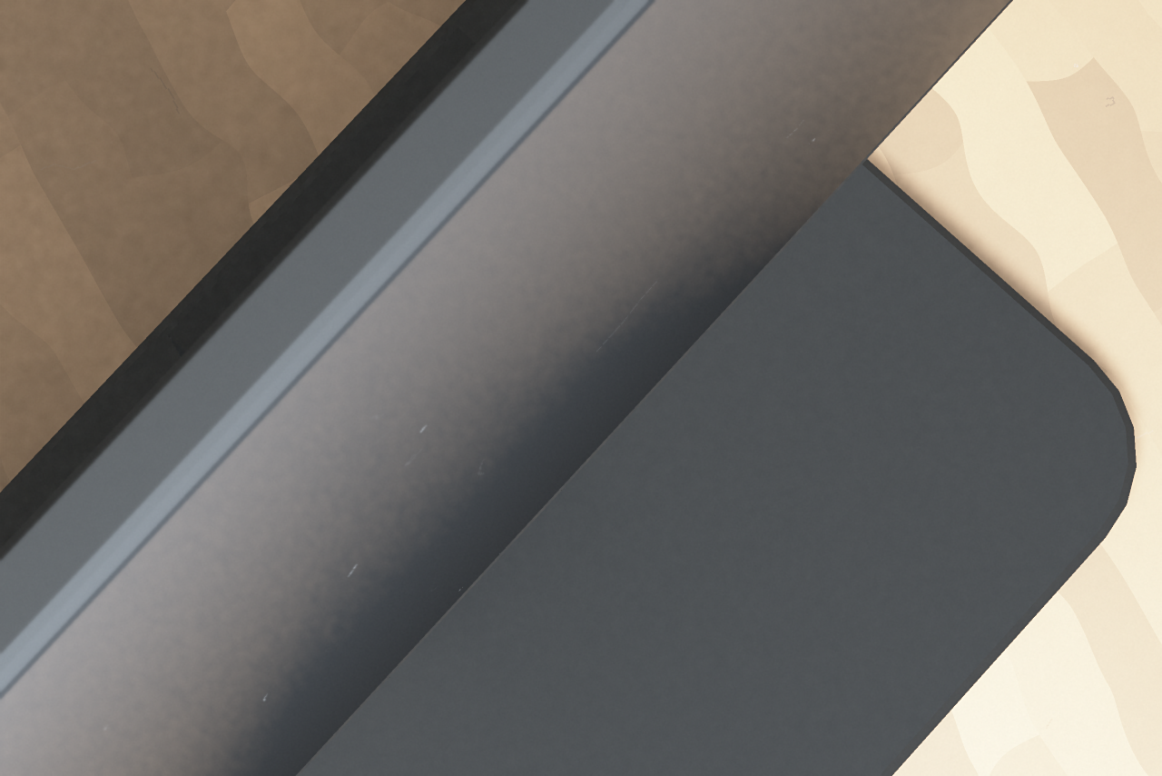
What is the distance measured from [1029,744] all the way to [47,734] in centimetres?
38.9

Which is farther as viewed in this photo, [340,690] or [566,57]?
[340,690]

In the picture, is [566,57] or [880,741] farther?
[880,741]

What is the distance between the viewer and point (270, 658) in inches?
19.81

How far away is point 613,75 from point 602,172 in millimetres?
44

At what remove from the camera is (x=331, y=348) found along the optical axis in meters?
0.361

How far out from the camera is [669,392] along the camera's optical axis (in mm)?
753

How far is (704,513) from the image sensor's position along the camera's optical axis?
74.9cm

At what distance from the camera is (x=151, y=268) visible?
0.766 m

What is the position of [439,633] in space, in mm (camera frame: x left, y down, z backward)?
(28, 49, -745)

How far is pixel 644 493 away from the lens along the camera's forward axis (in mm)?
750

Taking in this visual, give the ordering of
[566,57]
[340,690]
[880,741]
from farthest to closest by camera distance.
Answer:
[880,741]
[340,690]
[566,57]

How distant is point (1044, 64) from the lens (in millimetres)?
774

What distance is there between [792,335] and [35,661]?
412 mm

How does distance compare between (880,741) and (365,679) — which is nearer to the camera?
(365,679)

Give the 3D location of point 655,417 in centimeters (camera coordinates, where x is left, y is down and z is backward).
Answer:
(-1.5, 0.6, -75.2)

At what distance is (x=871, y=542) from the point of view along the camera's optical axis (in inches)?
29.47

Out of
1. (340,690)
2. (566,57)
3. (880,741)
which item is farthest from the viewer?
(880,741)

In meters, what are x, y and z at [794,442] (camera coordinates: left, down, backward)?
(-0.043, 0.011, -0.751)

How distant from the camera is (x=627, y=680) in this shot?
29.29 inches

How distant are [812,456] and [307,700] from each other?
195 millimetres

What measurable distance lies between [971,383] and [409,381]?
34.9 centimetres

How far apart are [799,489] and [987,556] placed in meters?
0.040
